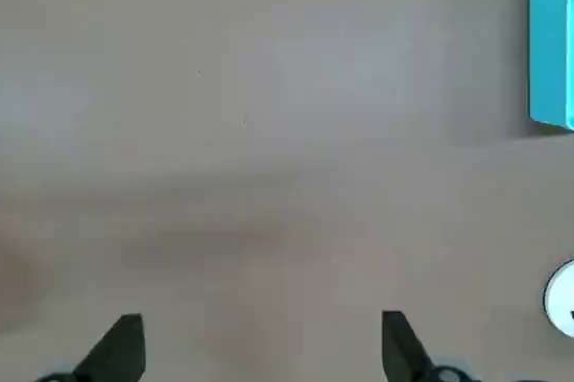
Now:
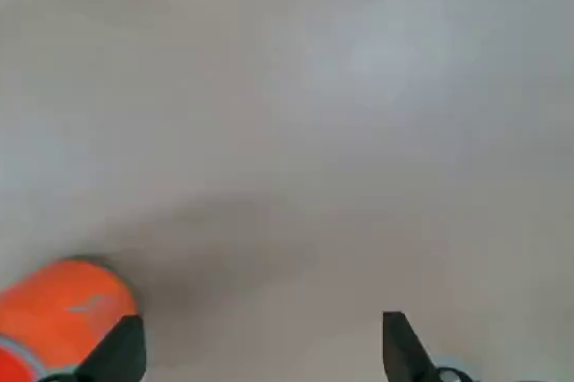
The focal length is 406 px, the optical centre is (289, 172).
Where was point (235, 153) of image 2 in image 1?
[85, 148]
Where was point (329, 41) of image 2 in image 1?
[183, 60]
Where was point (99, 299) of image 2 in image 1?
out of view
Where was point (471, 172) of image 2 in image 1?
[299, 206]
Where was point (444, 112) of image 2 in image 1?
[282, 145]
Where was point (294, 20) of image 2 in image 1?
[154, 34]
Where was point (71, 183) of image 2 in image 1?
out of view
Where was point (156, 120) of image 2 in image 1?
[17, 104]
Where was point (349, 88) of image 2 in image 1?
[196, 107]
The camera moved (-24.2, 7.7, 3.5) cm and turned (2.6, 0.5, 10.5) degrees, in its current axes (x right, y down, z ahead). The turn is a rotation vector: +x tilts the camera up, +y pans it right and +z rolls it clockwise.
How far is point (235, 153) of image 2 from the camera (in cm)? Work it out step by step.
Match in image 1: (85, 148)
Lens distortion: small
Corrected for the turn = (85, 148) rotated by (-2.6, -0.5, -10.5) degrees = (81, 204)
Disparity in x = 81 - 235 = -154 px
Pixels from centre = 81 - 289 = -208 px
Depth = (focal length * move right - pixels from centre * move ahead) / disparity = (406 * (-24.2) - (-208) * 3.5) / (-154) = (-9825.2 - (-728)) / (-154) = -9097.2 / (-154) = 59.1 cm
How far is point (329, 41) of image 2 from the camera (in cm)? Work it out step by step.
Match in image 1: (183, 60)
Lens distortion: small
Corrected for the turn = (183, 60) rotated by (-2.6, -0.5, -10.5) degrees = (163, 100)
Disparity in x = 163 - 329 = -166 px
Pixels from centre = 163 - 289 = -126 px
Depth = (focal length * move right - pixels from centre * move ahead) / disparity = (406 * (-24.2) - (-126) * 3.5) / (-166) = (-9825.2 - (-441)) / (-166) = -9384.2 / (-166) = 56.5 cm
